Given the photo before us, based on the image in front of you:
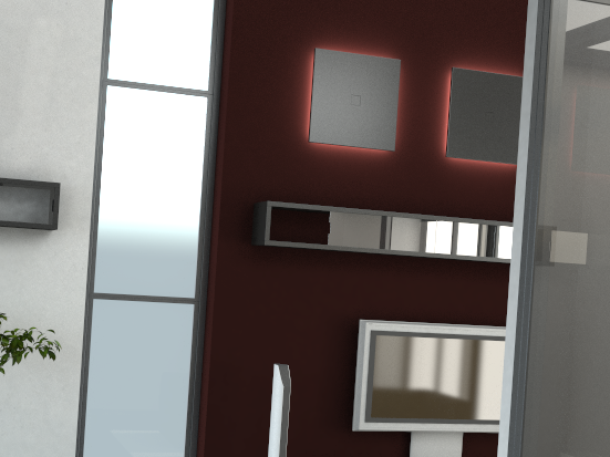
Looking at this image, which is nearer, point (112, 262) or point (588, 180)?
point (588, 180)

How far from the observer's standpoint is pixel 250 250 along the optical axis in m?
6.98

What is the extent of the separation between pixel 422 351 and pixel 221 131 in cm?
217

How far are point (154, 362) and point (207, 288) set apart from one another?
0.65m

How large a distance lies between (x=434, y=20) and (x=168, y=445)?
3.72 m

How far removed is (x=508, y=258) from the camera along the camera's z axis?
7364 mm

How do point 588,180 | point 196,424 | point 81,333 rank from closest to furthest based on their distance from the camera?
point 588,180 → point 81,333 → point 196,424

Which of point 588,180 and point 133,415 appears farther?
point 133,415

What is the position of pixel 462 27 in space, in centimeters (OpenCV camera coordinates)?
(119, -152, 760)

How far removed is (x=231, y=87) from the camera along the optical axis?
6958 millimetres

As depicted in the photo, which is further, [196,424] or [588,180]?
[196,424]

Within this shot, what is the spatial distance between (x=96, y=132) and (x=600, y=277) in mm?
4950

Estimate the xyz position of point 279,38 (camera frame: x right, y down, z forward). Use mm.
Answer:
(-185, -1358, 7088)

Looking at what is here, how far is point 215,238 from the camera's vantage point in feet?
22.9

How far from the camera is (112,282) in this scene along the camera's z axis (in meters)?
6.84

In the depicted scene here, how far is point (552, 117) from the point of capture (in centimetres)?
268

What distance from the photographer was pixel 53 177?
21.4 feet

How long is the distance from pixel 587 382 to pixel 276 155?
4.79 metres

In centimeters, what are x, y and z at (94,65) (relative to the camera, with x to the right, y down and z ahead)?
(-142, -110, 662)

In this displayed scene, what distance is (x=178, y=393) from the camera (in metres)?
7.00

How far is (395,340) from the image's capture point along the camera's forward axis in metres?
7.15

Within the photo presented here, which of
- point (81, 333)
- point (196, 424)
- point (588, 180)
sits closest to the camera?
point (588, 180)

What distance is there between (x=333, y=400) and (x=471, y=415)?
1052 millimetres
